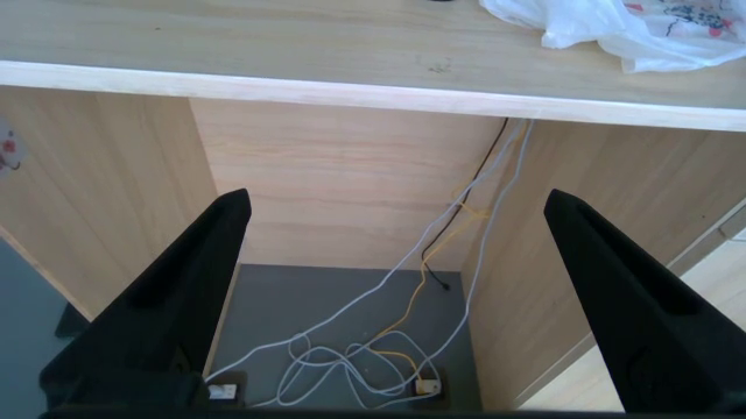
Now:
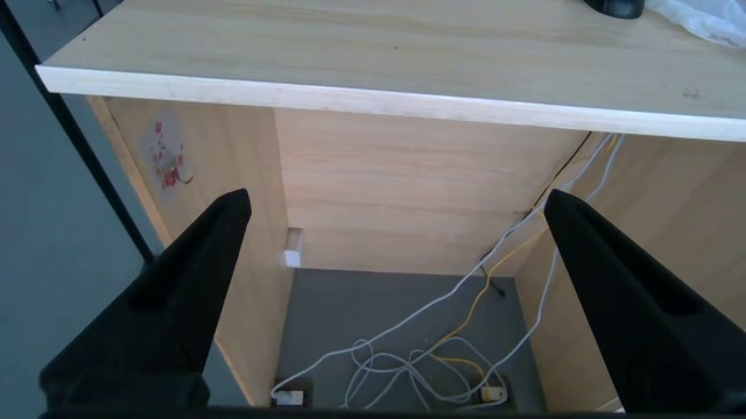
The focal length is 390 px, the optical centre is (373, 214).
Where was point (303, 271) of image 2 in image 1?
[244, 267]
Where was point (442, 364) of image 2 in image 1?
[378, 358]
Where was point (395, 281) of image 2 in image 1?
[339, 275]
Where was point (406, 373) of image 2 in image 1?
[341, 366]
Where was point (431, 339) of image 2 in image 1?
[370, 332]
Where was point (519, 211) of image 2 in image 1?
[451, 203]
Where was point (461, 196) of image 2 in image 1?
[389, 188]
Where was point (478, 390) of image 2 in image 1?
[411, 383]
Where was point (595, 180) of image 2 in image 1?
[511, 171]
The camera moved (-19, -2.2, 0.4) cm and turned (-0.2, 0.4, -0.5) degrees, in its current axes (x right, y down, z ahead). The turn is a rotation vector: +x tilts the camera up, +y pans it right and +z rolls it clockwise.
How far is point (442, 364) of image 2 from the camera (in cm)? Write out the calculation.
In image 1: (378, 358)
Lens distortion: small
With the camera's turn undone = (378, 358) rotated by (0.2, -0.4, 0.5) degrees = (374, 356)
Shift in x = 374 − 442 = -68 px
Pixels from centre = 374 − 373 = 1 px
Depth = (focal length × move right − pixels from centre × move ahead) ÷ shift = (390 × (-19) − 1 × 0.4) ÷ (-68) = (-7410 − 0.4) ÷ (-68) = -7410.4 ÷ (-68) = 109.0 cm
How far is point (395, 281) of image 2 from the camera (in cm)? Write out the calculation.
In image 1: (339, 275)
Lens distortion: small
With the camera's turn undone = (339, 275) rotated by (0.2, -0.4, 0.5) degrees = (336, 273)
Shift in x = 336 − 395 = -59 px
Pixels from centre = 336 − 373 = -37 px
Depth = (focal length × move right − pixels from centre × move ahead) ÷ shift = (390 × (-19) − (-37) × 0.4) ÷ (-59) = (-7410 − (-14.8)) ÷ (-59) = -7395.2 ÷ (-59) = 125.3 cm
